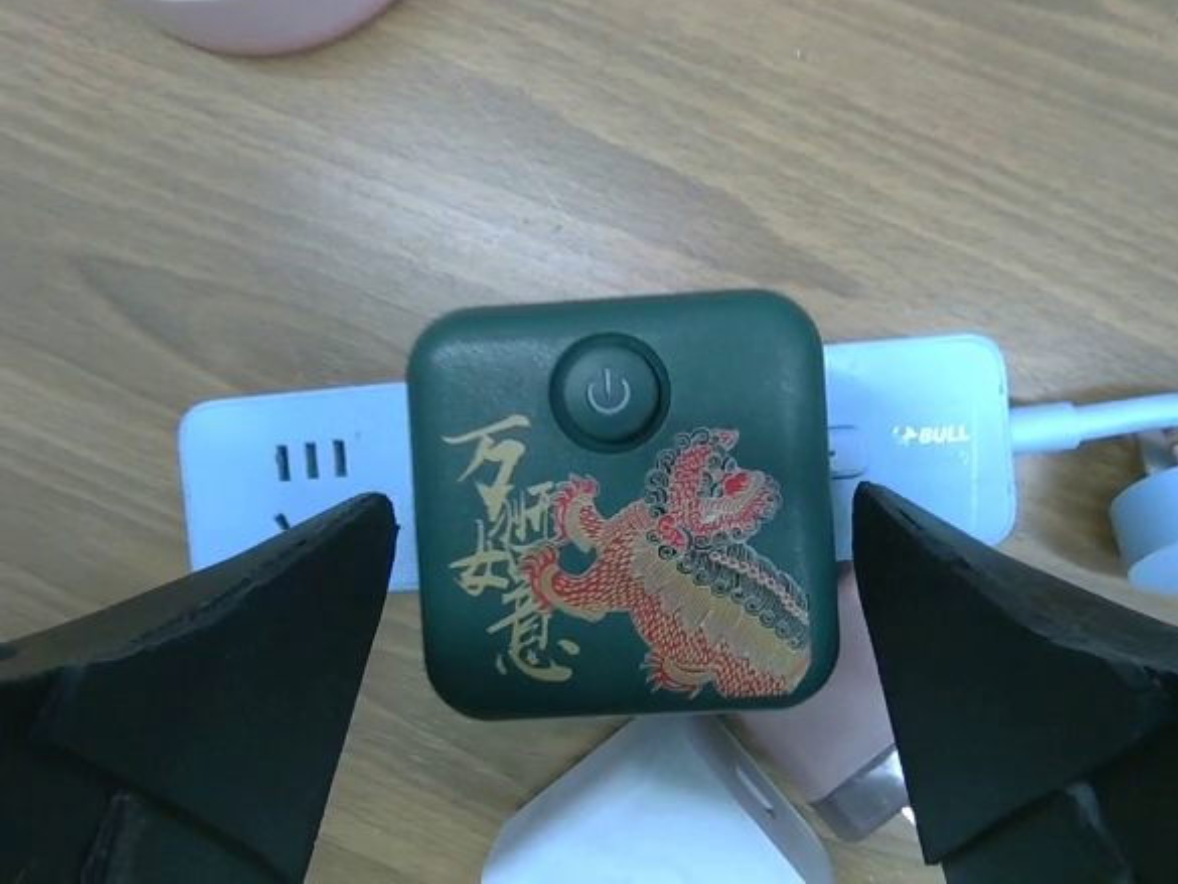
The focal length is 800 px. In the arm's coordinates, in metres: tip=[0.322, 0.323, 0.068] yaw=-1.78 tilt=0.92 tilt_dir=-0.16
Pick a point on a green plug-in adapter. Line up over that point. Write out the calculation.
Green plug-in adapter: pixel (615, 502)
Going straight down, the gripper lands at: (620, 509)
Offset right in the picture ≈ 0.004 m
Offset up in the picture ≈ 0.005 m
Picture right, in the arm's axes = (cos(yaw), sin(yaw)) = (cos(-1.78), sin(-1.78)) = (-0.208, -0.978)
Picture up, in the arm's axes = (-sin(yaw), cos(yaw)) = (0.978, -0.208)
Move = offset right × picture right + offset up × picture up = 0.004 × (-0.208, -0.978) + 0.005 × (0.978, -0.208) = (0.004, -0.005) m
Goal = tip + move = (0.322, 0.323) + (0.004, -0.005) = (0.326, 0.318) m
Length of the move = √(0.004² + (-0.005)²) = 0.006 m
Lined up before the move (within 0.02 m)? 0.006 < 0.02, so yes
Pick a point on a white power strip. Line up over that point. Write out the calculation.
White power strip: pixel (272, 462)
Going straight down, the gripper lands at: (620, 509)
Offset right in the picture ≈ -0.074 m
Offset up in the picture ≈ 0.009 m
Picture right, in the arm's axes = (cos(yaw), sin(yaw)) = (cos(-1.78), sin(-1.78)) = (-0.208, -0.978)
Picture up, in the arm's axes = (-sin(yaw), cos(yaw)) = (0.978, -0.208)
Move = offset right × picture right + offset up × picture up = -0.074 × (-0.208, -0.978) + 0.009 × (0.978, -0.208) = (0.024, 0.070) m
Goal = tip + move = (0.322, 0.323) + (0.024, 0.070) = (0.346, 0.393) m
Length of the move = √(0.024² + 0.070²) = 0.074 m
Lined up before the move (within 0.02 m)? 0.074 ≥ 0.02, so no
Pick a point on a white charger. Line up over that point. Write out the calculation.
White charger: pixel (665, 824)
Going straight down, the gripper lands at: (620, 509)
Offset right in the picture ≈ 0.008 m
Offset up in the picture ≈ -0.066 m
Picture right, in the arm's axes = (cos(yaw), sin(yaw)) = (cos(-1.78), sin(-1.78)) = (-0.208, -0.978)
Picture up, in the arm's axes = (-sin(yaw), cos(yaw)) = (0.978, -0.208)
Move = offset right × picture right + offset up × picture up = 0.008 × (-0.208, -0.978) + (-0.066) × (0.978, -0.208) = (-0.066, 0.006) m
Goal = tip + move = (0.322, 0.323) + (-0.066, 0.006) = (0.256, 0.329) m
Length of the move = √((-0.066)² + 0.006²) = 0.066 m
Lined up before the move (within 0.02 m)? 0.066 ≥ 0.02, so no
